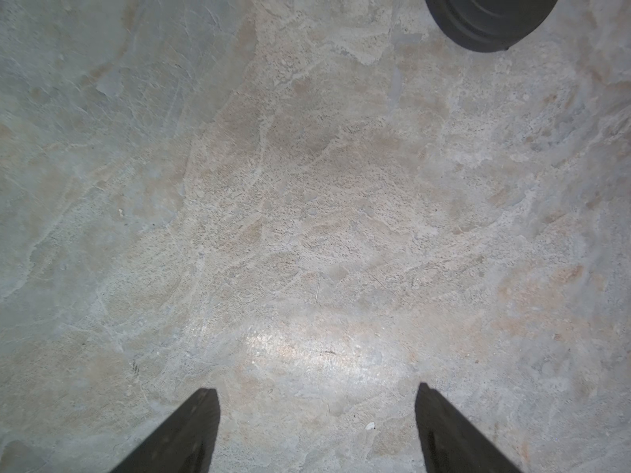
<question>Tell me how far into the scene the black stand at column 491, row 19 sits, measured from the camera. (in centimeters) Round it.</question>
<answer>Approx. 19 centimeters.</answer>
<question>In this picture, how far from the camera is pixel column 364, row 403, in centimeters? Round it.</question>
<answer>Approx. 23 centimeters.</answer>
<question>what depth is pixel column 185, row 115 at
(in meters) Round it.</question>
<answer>Approx. 0.19 meters.</answer>
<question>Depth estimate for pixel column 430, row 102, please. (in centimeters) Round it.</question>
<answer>Approx. 21 centimeters.</answer>
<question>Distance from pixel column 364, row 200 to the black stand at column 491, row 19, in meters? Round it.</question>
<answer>Approx. 0.15 meters.</answer>
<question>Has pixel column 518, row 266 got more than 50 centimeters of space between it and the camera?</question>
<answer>Nope.</answer>
